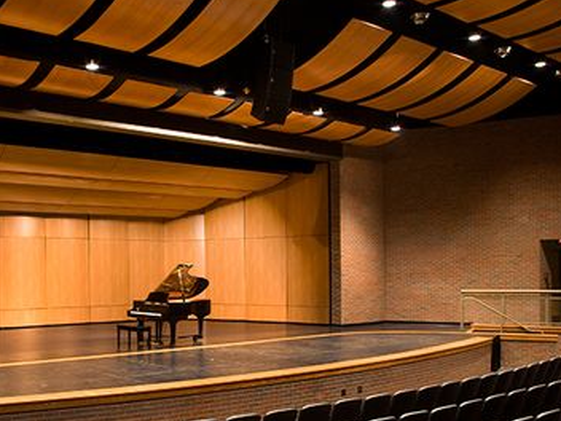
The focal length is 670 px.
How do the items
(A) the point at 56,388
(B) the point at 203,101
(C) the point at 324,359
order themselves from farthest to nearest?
(B) the point at 203,101
(C) the point at 324,359
(A) the point at 56,388

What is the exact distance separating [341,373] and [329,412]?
10.7 ft

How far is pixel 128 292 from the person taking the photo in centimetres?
1845

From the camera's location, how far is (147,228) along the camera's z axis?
1914 centimetres

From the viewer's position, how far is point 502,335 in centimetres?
1402

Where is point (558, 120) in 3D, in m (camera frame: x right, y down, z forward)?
(6.30, -2.01, 16.86)

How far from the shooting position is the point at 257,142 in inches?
601

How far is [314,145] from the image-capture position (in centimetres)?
1656

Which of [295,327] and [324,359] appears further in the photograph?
[295,327]

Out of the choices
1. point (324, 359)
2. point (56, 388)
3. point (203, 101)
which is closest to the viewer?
point (56, 388)

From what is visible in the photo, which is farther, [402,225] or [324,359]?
[402,225]

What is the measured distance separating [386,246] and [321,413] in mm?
12211

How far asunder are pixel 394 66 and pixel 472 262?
6.21 metres

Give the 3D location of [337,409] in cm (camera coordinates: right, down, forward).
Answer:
(54, 191, 643)

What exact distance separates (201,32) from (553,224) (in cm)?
1022

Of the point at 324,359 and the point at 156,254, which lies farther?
the point at 156,254

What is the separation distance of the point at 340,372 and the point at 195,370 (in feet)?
6.80

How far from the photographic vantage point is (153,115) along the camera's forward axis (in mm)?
13446

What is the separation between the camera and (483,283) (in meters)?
17.1

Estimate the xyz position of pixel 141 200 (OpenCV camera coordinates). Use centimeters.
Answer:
(-362, -27, 1706)

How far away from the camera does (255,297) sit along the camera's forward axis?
18280 mm

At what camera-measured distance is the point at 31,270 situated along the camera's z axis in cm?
1631

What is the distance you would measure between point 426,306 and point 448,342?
14.4ft
